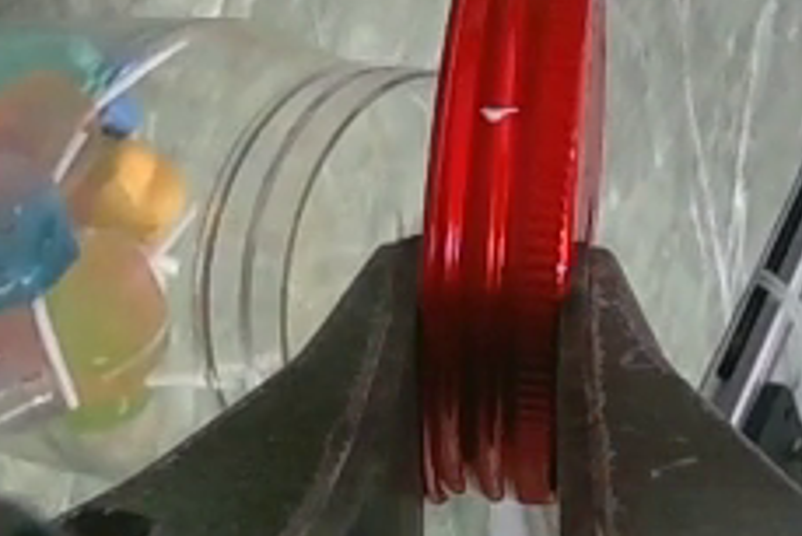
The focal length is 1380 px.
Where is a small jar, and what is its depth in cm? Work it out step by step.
Position in the image: (40, 239)
Endpoints: (80, 26), (80, 467)
Size in pixels = 467 - 26 = 441 px
True size ≈ 7.0 cm
Distance from the camera = focal length * true size / size in pixels = 1380 * 7.0 / 441 = 21.9 cm
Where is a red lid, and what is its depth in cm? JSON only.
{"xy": [513, 183], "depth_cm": 12.6}
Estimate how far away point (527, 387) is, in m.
0.125
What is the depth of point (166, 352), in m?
0.209
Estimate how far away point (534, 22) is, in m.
0.135
